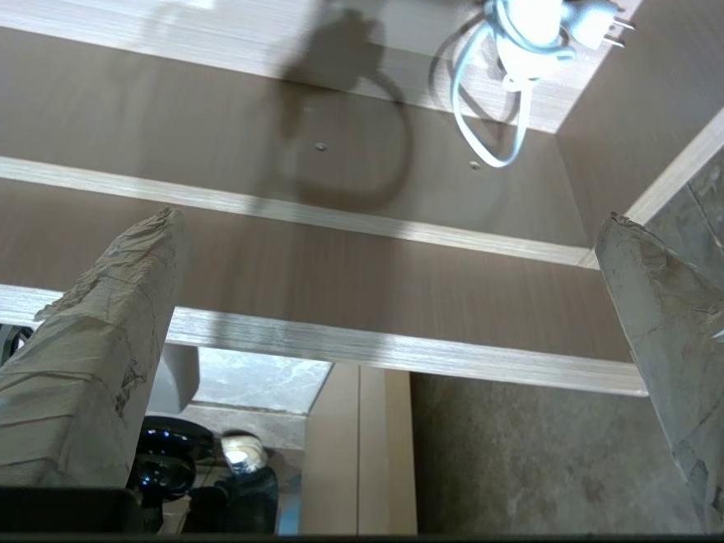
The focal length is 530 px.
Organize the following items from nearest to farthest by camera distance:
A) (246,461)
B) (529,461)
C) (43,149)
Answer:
(43,149)
(529,461)
(246,461)

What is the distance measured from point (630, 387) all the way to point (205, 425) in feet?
3.555

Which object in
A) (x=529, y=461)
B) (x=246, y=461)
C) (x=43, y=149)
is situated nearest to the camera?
(x=43, y=149)

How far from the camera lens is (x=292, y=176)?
340 mm

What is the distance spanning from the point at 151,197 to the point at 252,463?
1.108 metres

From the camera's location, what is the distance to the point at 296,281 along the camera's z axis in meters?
0.308

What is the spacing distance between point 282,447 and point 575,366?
105.6 centimetres

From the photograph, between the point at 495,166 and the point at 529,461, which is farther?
the point at 529,461

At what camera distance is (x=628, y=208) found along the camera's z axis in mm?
324

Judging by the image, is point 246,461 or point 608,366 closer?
point 608,366

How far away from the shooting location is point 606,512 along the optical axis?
0.449m

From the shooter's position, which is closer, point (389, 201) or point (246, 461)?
point (389, 201)

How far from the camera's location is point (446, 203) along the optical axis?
0.358 meters

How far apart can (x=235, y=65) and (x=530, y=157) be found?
0.734 feet

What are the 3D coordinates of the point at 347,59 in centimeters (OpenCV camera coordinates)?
(-1.0, -14.8, 36.6)

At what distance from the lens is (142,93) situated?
343mm

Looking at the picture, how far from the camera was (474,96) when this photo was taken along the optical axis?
0.389m

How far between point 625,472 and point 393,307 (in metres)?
0.267

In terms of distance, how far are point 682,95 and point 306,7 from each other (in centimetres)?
22.7

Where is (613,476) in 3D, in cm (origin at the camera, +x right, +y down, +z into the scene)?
(20.7, 16.9, 44.4)

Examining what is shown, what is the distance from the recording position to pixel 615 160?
0.340 metres

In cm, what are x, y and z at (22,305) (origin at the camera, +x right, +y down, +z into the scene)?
(-17.8, 1.8, 27.3)

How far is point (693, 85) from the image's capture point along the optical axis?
281 mm
